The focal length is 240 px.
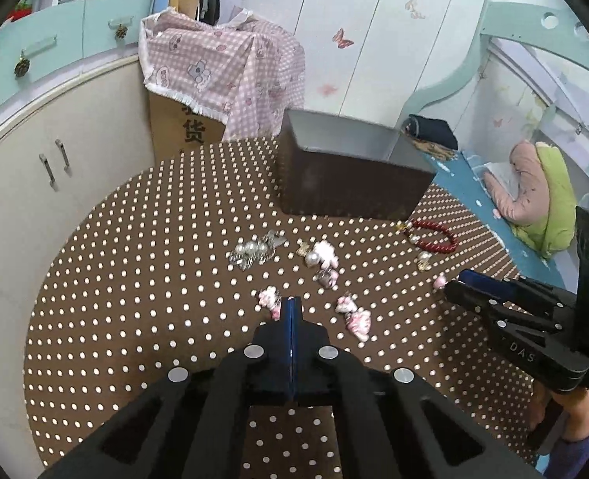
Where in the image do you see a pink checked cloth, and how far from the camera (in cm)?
(221, 66), 60.2 cm

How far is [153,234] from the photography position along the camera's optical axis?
0.581 ft

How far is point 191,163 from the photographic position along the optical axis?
9.70 inches

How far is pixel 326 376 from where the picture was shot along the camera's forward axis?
0.236 ft

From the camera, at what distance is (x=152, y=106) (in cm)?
76.0

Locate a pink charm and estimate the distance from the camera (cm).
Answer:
(269,297), 16.2 cm

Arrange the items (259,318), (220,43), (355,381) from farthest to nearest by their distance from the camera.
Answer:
(220,43) → (259,318) → (355,381)

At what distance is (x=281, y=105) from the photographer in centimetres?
104.1

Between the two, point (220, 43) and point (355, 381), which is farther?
point (220, 43)

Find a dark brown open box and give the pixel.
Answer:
(350, 184)

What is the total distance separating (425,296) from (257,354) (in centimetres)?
17.3

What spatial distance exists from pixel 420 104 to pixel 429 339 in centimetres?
159.6

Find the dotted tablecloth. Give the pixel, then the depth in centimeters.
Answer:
[134, 294], 14.1 centimeters

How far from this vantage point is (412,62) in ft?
3.475

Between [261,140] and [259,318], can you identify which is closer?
[259,318]

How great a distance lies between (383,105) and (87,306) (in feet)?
5.493

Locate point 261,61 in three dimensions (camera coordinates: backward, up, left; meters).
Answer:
(-0.649, 0.600, 0.109)

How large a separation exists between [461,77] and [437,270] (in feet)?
5.318

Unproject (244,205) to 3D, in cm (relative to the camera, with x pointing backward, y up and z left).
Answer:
(-21.9, 3.1, 4.6)

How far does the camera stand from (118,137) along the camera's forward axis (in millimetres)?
662

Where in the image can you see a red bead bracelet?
(434, 235)

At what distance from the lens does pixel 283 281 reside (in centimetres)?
17.5
